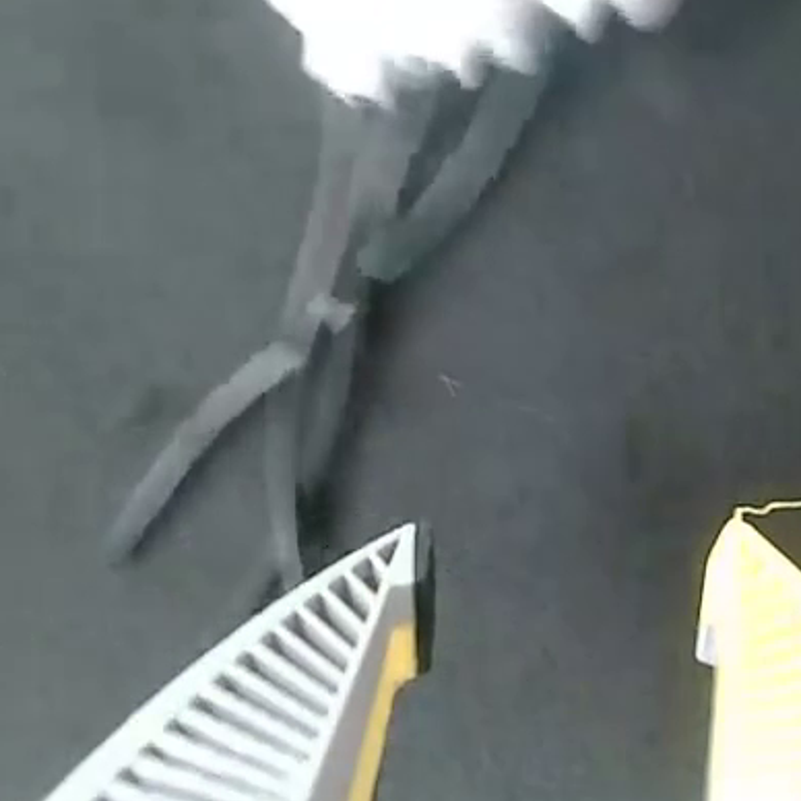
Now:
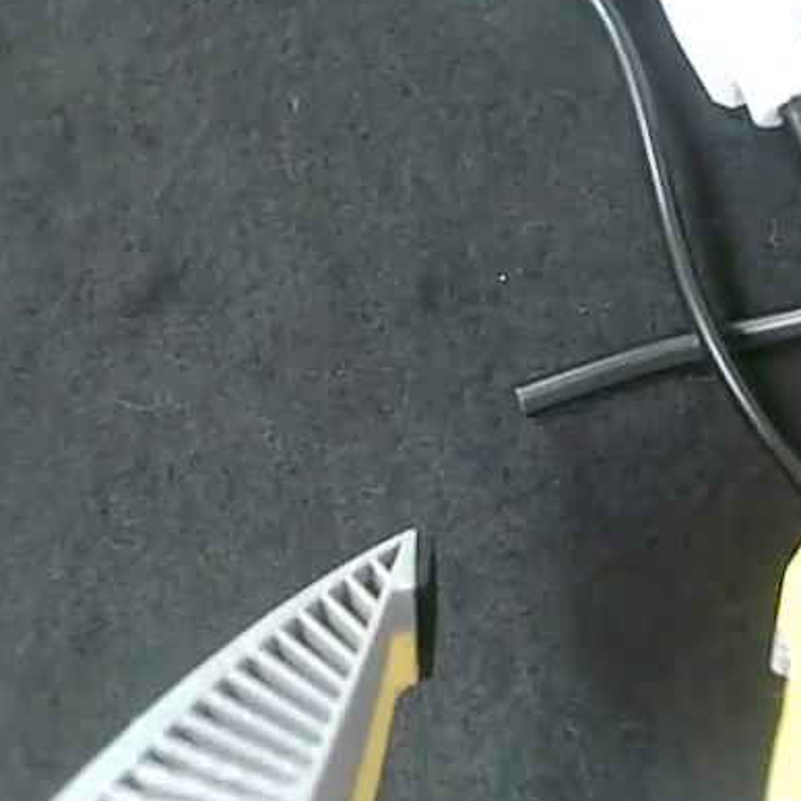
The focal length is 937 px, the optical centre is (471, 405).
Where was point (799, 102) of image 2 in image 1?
moved
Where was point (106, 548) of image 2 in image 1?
[110, 653]
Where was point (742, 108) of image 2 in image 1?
moved
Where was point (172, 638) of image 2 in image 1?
hidden
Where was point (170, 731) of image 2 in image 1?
on the gripper
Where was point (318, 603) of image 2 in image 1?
on the gripper
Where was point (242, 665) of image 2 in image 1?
on the gripper
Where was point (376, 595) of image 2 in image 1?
on the gripper
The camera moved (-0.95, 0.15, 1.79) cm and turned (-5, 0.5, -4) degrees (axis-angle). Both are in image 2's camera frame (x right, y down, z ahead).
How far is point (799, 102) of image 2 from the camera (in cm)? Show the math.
In image 1: it moved, so can't triangulate
Estimated depth ≈ 13.9 cm
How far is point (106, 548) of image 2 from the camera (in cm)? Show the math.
In image 1: (110, 653)
Lens distortion: small
Corrected for the turn = (110, 653) rotated by (5, -0.5, 4) degrees = (94, 543)
Disparity in x = 94 - 106 = -12 px
Pixels from centre = 94 - 471 = -377 px
Depth = (focal length · move right - pixels from centre · move ahead) / disparity = (937 · (-0.95) - (-377) · 1.79) / (-12) = (-890.15 - (-674.83)) / (-12) = -215.32 / (-12) = 17.9 cm
